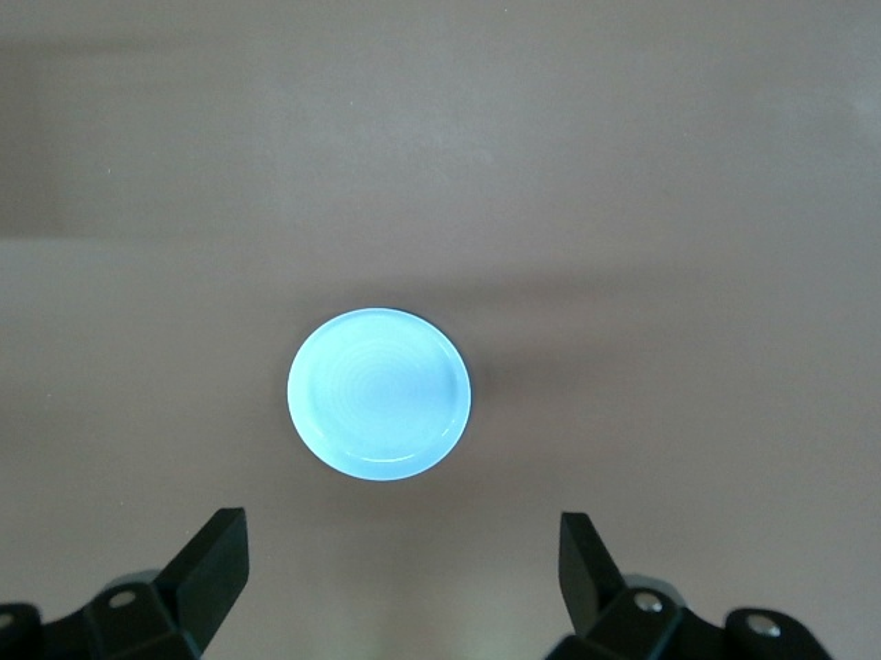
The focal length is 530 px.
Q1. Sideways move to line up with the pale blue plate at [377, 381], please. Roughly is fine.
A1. left: 53 millimetres

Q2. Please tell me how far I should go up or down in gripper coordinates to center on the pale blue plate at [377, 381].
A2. down: 35 millimetres

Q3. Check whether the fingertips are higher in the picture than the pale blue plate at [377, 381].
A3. no

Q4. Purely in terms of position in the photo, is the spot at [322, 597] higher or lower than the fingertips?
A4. lower

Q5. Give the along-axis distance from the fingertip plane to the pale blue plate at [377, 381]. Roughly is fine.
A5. 380 millimetres

